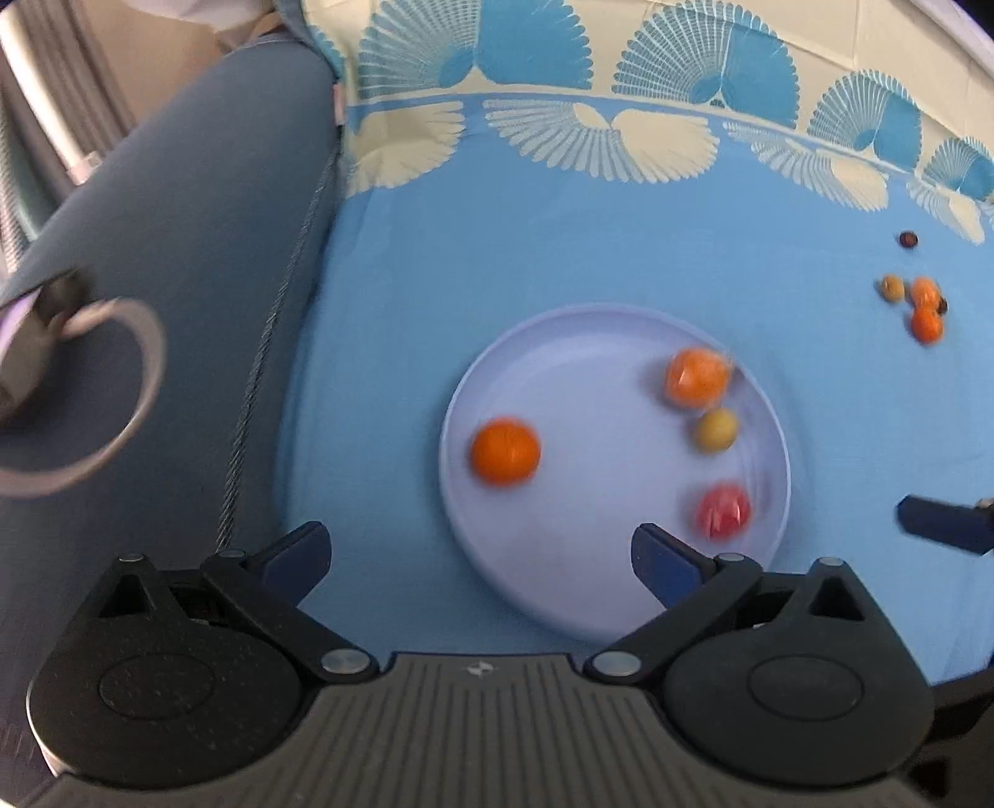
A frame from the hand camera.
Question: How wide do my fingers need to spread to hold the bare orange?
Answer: Around 3.7cm.

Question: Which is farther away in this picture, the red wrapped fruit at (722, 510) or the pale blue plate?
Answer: The pale blue plate.

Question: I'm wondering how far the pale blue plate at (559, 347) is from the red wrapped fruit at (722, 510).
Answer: Around 13.9cm.

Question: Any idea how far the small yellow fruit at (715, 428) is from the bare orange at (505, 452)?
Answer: Around 12.2cm.

